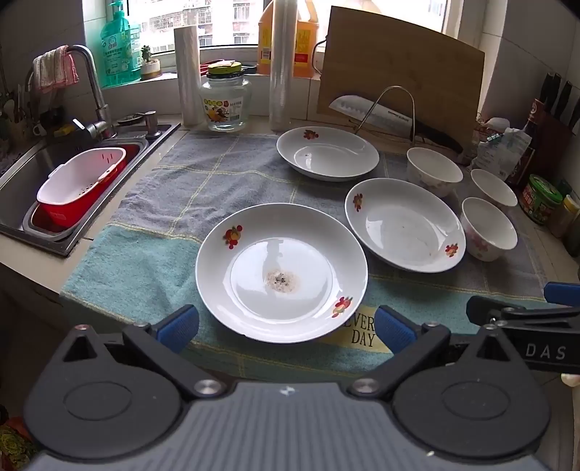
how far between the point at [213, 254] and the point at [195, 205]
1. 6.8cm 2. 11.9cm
2
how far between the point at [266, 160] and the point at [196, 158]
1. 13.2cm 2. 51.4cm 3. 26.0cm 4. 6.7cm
1
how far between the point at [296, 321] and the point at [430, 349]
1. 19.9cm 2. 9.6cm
1
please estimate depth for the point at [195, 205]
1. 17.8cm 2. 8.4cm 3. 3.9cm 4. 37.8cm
4
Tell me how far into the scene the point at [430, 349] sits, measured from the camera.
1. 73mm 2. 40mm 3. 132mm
1
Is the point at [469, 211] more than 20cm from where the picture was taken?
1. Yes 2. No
1
